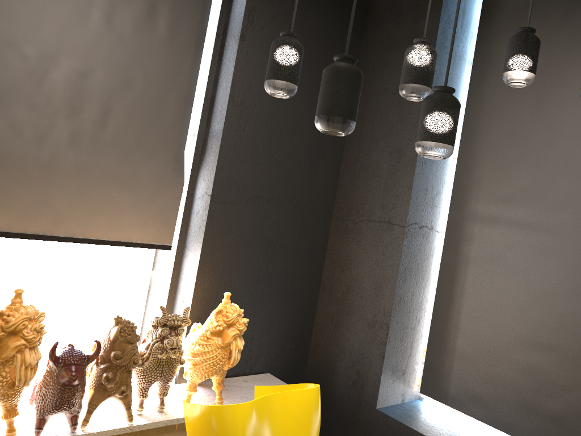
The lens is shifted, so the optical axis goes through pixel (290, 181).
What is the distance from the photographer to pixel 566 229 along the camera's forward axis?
9.85 ft

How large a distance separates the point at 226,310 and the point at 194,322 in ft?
1.62

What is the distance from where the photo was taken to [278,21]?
11.0 feet

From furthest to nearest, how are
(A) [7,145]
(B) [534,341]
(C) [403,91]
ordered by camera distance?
(C) [403,91] → (B) [534,341] → (A) [7,145]

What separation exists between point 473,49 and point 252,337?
2617mm

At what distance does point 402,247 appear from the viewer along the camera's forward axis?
334 cm

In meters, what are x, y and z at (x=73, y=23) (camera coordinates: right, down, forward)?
(-1.18, -0.86, 2.74)

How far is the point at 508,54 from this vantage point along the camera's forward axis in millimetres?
2031

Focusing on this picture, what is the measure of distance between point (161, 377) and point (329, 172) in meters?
1.89

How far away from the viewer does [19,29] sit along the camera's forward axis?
257 cm

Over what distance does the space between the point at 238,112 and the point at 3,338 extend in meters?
1.81

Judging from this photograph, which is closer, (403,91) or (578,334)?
(578,334)

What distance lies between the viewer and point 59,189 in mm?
2754

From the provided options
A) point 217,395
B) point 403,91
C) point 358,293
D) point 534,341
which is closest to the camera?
point 217,395

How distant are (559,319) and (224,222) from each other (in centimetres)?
210

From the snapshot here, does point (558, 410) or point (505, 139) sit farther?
point (505, 139)

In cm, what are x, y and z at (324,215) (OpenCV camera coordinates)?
(26, 26, 380)

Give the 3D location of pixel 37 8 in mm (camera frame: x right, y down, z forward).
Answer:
(-1320, -903, 2616)

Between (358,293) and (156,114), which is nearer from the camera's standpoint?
(156,114)

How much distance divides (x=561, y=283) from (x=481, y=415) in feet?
3.26

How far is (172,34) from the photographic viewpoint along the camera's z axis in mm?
3118

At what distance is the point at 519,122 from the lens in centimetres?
332

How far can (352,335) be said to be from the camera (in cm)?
353
